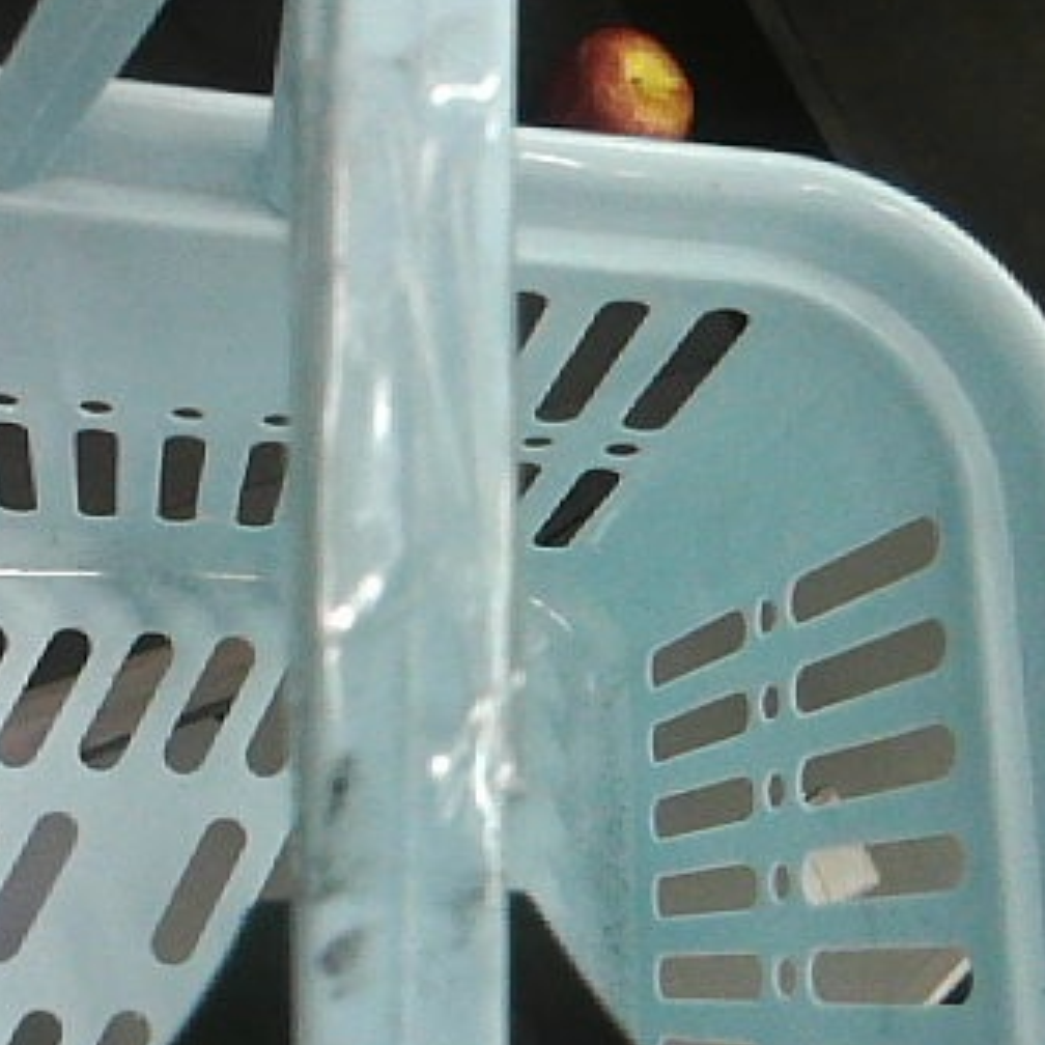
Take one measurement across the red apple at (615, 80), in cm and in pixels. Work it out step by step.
Actual span ≈ 6.7 cm
Edges: (556, 76), (689, 86)
Span in pixels = √((689 − 556)² + (86 − 76)²) = 133 px
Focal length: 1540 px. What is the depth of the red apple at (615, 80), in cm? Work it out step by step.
Depth = focal length × actual span ÷ span in pixels = 1540 × 6.7 ÷ 133 = 77.6 cm
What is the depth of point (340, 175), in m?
0.100
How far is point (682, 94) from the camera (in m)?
0.762
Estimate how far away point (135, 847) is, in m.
0.328
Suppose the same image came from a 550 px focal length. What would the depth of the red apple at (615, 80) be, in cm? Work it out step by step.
Depth = focal length × actual span ÷ span in pixels = 550 × 6.7 ÷ 133 = 27.7 cm
